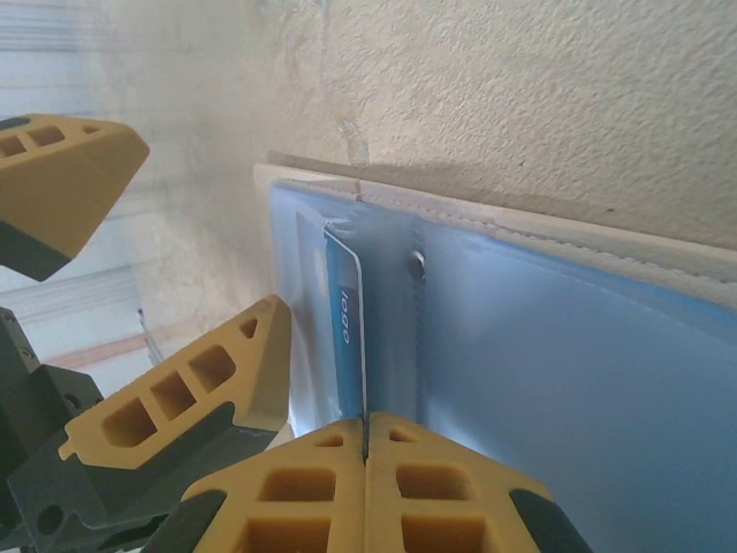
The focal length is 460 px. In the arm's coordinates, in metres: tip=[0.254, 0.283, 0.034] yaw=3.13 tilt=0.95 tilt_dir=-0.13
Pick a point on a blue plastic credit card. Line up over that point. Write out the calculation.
Blue plastic credit card: at (349, 334)
Where the gripper would land: (448, 398)
Gap right in the picture ≈ -0.022 m
Gap up in the picture ≈ 0.012 m
Picture right, in the arm's axes = (cos(yaw), sin(yaw)) = (cos(3.13), sin(3.13)) = (-1.000, 0.012)
Picture up, in the arm's axes = (-sin(yaw), cos(yaw)) = (-0.012, -1.000)
Move = gap right × picture right + gap up × picture up = -0.022 × (-1.000, 0.012) + 0.012 × (-0.012, -1.000) = (0.022, -0.012) m
New position = tip + move = (0.254, 0.283) + (0.022, -0.012) = (0.276, 0.271) m
Length of the move = √(0.022² + (-0.012)²) = 0.025 m
Lined up before the move (within 0.02 m)? 0.025 ≥ 0.02, so no
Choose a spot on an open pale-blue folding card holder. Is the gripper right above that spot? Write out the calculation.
Open pale-blue folding card holder: at (553, 346)
Where the gripper would land: (448, 398)
Gap right in the picture ≈ 0.025 m
Gap up in the picture ≈ 0.026 m
Picture right, in the arm's axes = (cos(yaw), sin(yaw)) = (cos(3.13), sin(3.13)) = (-1.000, 0.012)
Picture up, in the arm's axes = (-sin(yaw), cos(yaw)) = (-0.012, -1.000)
Move = gap right × picture right + gap up × picture up = 0.025 × (-1.000, 0.012) + 0.026 × (-0.012, -1.000) = (-0.025, -0.026) m
New position = tip + move = (0.254, 0.283) + (-0.025, -0.026) = (0.229, 0.257) m
Length of the move = √((-0.025)² + (-0.026)²) = 0.036 m
Lined up (within 0.02 m)? 0.036 ≥ 0.02, so no
